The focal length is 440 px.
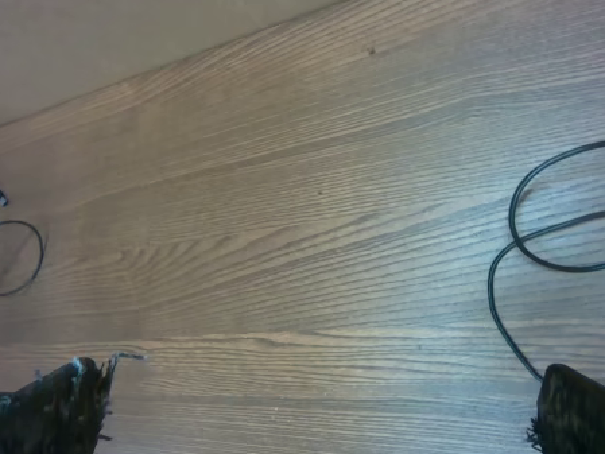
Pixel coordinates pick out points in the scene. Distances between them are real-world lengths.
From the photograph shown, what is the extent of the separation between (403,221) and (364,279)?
0.244ft

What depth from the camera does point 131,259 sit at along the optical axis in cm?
62.1

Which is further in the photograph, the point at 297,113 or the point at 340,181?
the point at 297,113

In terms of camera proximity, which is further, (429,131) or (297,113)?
(297,113)

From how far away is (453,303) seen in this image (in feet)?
1.38

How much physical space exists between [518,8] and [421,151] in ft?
0.55

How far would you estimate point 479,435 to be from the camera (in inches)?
15.73

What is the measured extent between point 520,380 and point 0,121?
885 mm

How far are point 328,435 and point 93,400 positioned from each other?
16.77 inches

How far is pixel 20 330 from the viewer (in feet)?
2.35

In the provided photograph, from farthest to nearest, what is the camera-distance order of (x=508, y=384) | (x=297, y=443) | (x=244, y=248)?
(x=244, y=248)
(x=297, y=443)
(x=508, y=384)

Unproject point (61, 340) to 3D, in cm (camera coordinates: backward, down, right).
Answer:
(-67.2, 16.9, -35.8)

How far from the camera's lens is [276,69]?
0.54 m

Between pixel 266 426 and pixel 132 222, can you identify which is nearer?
pixel 266 426

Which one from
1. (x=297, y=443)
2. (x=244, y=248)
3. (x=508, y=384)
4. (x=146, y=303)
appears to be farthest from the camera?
(x=146, y=303)

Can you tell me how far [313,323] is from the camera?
48.6cm

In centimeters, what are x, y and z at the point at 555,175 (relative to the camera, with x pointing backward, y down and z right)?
(-38.8, -4.7, 23.4)

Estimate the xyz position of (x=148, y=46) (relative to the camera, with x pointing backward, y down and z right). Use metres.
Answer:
(-0.581, -0.236, -0.200)

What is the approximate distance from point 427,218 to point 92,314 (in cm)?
49.6

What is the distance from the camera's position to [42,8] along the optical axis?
500 millimetres

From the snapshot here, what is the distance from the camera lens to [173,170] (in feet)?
1.97

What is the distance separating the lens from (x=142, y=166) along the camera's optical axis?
24.71 inches

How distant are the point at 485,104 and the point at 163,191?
419 millimetres
